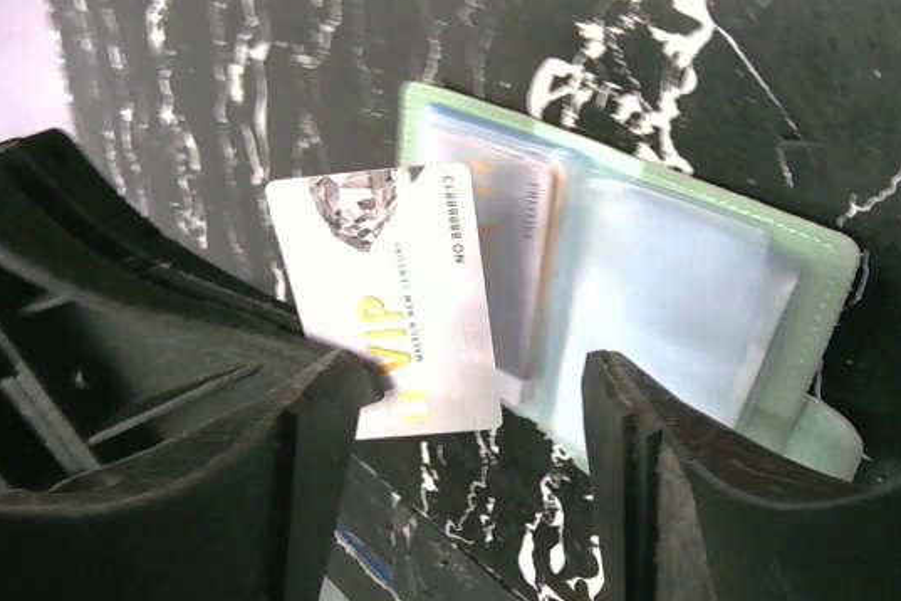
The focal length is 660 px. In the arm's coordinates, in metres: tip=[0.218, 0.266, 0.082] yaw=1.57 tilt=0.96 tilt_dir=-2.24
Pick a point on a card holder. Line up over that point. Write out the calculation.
Card holder: pixel (666, 269)
Where the gripper would land: (619, 304)
Gap right in the picture ~ 0.013 m
Gap up in the picture ~ 0.014 m
Picture right, in the arm's axes = (cos(yaw), sin(yaw)) = (cos(1.57), sin(1.57)) = (0.001, 1.000)
Picture up, in the arm's axes = (-sin(yaw), cos(yaw)) = (-1.000, 0.001)
Move = gap right * picture right + gap up * picture up = 0.013 * (0.001, 1.000) + 0.014 * (-1.000, 0.001) = (-0.014, 0.013) m
Target = tip + move = (0.218, 0.266) + (-0.014, 0.013) = (0.204, 0.279) m
Distance to move = sqrt((-0.014)**2 + 0.013**2) = 0.019 m
Already lined up (within 0.02 m)? 0.019 < 0.02, so yes
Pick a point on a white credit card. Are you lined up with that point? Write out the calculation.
White credit card: pixel (380, 244)
Where the gripper would land: (619, 304)
Gap right in the picture ~ -0.045 m
Gap up in the picture ~ 0.017 m
Picture right, in the arm's axes = (cos(yaw), sin(yaw)) = (cos(1.57), sin(1.57)) = (0.001, 1.000)
Picture up, in the arm's axes = (-sin(yaw), cos(yaw)) = (-1.000, 0.001)
Move = gap right * picture right + gap up * picture up = -0.045 * (0.001, 1.000) + 0.017 * (-1.000, 0.001) = (-0.017, -0.045) m
Target = tip + move = (0.218, 0.266) + (-0.017, -0.045) = (0.201, 0.221) m
Distance to move = sqrt((-0.017)**2 + (-0.045)**2) = 0.048 m
Lined up (within 0.02 m)? 0.048 >= 0.02, so no
